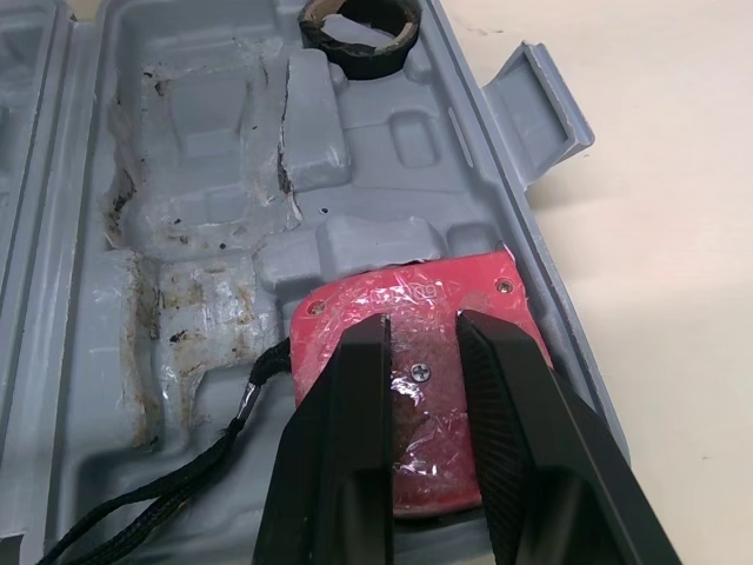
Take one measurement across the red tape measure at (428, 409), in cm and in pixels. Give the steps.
Real span ≈ 5.4 cm
Opposite edges: (404, 265), (445, 511)
Span in the image = √((445 - 404)² + (511 - 265)²) = 249 px
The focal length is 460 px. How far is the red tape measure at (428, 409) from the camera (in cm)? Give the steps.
Distance = focal length × real span / span in the image = 460 × 5.4 / 249 = 10.0 cm
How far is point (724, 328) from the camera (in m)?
0.129
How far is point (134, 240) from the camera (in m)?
0.136
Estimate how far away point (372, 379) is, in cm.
7.5
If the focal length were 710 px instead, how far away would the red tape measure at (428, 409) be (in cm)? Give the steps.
Distance = focal length × real span / span in the image = 710 × 5.4 / 249 = 15.4 cm
